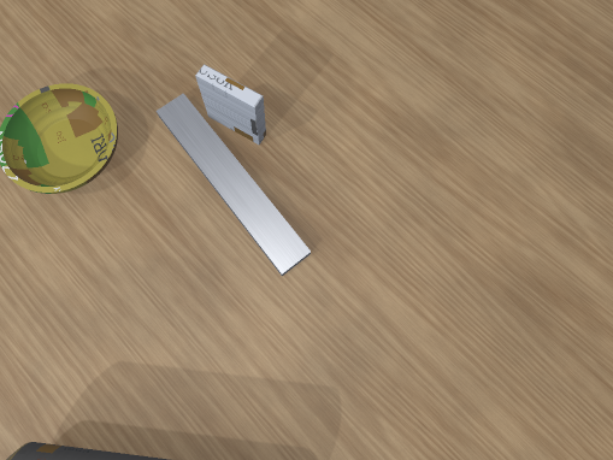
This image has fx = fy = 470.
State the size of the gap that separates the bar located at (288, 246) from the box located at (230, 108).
5 millimetres

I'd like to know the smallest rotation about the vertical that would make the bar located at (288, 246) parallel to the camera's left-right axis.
51 degrees

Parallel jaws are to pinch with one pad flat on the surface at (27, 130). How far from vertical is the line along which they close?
46 degrees

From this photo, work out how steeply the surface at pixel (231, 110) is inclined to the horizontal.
90 degrees

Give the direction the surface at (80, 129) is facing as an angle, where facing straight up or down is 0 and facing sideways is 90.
0 degrees

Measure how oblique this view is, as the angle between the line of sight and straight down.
14 degrees

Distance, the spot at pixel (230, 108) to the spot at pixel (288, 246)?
96 millimetres

